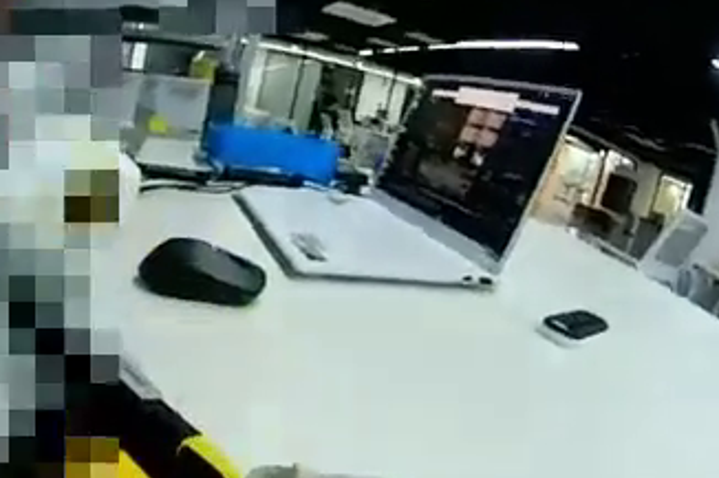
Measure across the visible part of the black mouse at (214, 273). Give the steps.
Actual size ≈ 9.6 cm
Opposite edges: (143, 262), (265, 282)
Apparent size = √((265 − 143)² + (282 − 262)²) = 124 px
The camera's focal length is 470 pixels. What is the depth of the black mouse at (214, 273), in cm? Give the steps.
Distance from the camera = focal length × actual size / apparent size = 470 × 9.6 / 124 = 36.4 cm
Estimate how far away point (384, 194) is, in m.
0.755
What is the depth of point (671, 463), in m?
0.259
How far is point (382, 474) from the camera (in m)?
0.215
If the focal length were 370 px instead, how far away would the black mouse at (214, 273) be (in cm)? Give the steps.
Distance from the camera = focal length × actual size / apparent size = 370 × 9.6 / 124 = 28.6 cm
